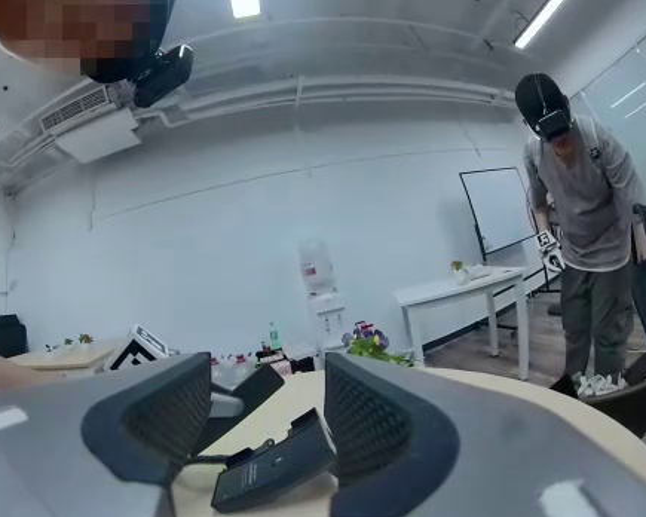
Q: How far apart are the surface at (x=364, y=284) and the surface at (x=422, y=153) in real space, point to point, in feet?
A: 5.7
Q: Work out which of the surface at (x=284, y=302) and the surface at (x=422, y=153) is closer to the camera.
A: surface at (x=284, y=302)
Q: Estimate depth: the surface at (x=364, y=284). I need it in feet.
A: 7.3
Q: From this vantage point, how far off is the surface at (x=309, y=109), in feet?
A: 7.7
Q: Tell me the distance between the surface at (x=309, y=109) and the surface at (x=82, y=233). I need it in feet.
A: 10.2
Q: Where along the depth axis is the surface at (x=82, y=233), counting from the camera, in feet?
A: 5.4
